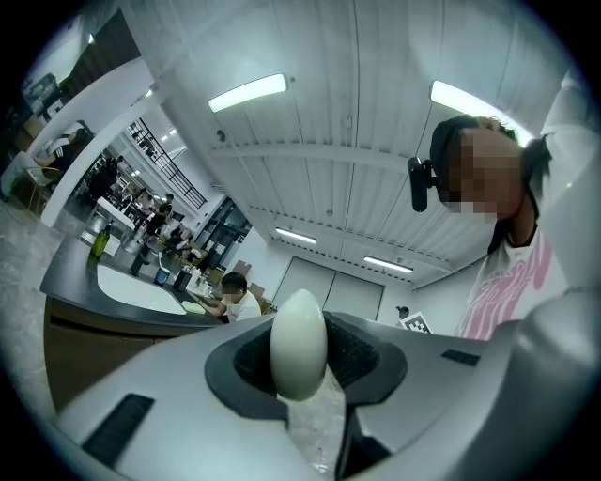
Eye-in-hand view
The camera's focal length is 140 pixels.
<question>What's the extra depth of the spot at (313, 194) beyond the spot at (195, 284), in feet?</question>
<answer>The camera's distance to the spot at (313, 194) is greater than its distance to the spot at (195, 284) by 4.2 ft.</answer>
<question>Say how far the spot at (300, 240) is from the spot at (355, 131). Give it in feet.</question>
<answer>Taking depth into account, the spot at (300, 240) and the spot at (355, 131) are 12.3 ft apart.</answer>
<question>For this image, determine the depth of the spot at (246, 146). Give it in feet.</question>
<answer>The image puts the spot at (246, 146) at a depth of 6.9 ft.</answer>
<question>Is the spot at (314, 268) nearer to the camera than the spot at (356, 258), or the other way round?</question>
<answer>Of the spot at (356, 258) and the spot at (314, 268), the one in front from the camera's view is the spot at (356, 258).</answer>
